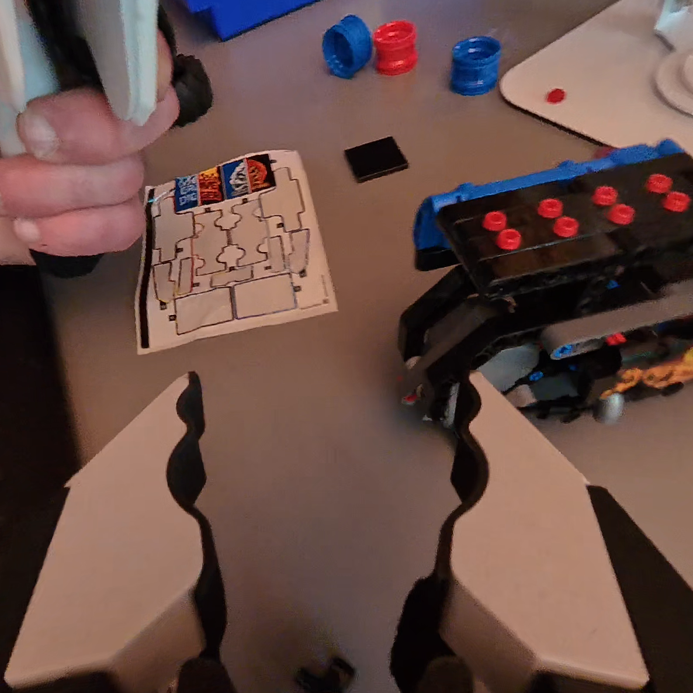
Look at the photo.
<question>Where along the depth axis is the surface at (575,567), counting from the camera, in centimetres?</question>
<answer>~7.0 cm.</answer>
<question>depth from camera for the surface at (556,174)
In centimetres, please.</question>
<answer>~15.9 cm.</answer>
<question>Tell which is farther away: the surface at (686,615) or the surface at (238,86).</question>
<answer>The surface at (238,86).</answer>
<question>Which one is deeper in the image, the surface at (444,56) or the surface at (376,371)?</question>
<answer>The surface at (444,56).</answer>
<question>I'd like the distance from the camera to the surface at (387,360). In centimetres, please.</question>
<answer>~22.2 cm.</answer>
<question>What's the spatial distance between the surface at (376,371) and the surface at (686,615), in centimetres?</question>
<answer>~16.2 cm.</answer>
